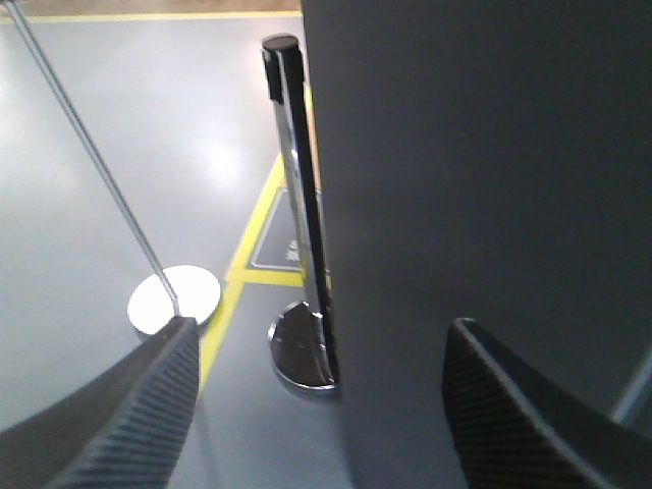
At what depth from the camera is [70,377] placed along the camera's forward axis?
1414 mm

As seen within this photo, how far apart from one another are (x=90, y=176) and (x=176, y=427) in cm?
231.2

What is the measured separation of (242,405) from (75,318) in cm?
65.5

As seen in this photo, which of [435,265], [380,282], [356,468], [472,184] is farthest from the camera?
[356,468]

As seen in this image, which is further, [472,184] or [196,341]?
[472,184]

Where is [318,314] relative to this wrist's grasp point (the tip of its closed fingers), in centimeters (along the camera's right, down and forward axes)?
(-1.3, 19.0, 114.5)

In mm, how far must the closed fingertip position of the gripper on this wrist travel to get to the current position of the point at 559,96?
247

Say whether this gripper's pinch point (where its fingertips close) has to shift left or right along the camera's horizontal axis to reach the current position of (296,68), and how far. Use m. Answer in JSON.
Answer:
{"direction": "left", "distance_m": 0.046}

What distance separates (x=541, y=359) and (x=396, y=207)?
0.615ft

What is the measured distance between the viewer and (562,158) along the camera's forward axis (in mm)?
316

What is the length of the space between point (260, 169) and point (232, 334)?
0.83 meters

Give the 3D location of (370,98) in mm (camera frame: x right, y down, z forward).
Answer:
(41, -113, 441)

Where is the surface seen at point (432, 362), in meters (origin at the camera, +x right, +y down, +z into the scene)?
(0.133, 0.165, 0.614)

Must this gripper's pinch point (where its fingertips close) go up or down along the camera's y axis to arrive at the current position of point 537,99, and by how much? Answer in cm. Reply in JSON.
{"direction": "up", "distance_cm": 10.8}

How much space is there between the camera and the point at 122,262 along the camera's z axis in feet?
5.73

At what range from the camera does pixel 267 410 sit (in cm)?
127.3

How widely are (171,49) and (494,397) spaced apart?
135.85 inches

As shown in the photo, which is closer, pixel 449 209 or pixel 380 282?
pixel 449 209

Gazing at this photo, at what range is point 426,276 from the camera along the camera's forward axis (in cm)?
50.9

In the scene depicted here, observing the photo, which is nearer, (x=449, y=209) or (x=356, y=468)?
(x=449, y=209)

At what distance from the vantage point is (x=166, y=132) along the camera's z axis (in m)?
2.41

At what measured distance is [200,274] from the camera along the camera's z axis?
1597 millimetres

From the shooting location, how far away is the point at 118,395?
0.08 m

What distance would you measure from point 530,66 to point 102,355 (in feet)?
4.79

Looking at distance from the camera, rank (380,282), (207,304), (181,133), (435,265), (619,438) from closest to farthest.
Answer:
(619,438), (435,265), (380,282), (207,304), (181,133)

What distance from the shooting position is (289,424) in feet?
4.06

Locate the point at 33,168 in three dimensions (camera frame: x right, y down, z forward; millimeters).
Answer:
(-1311, -265, 2296)
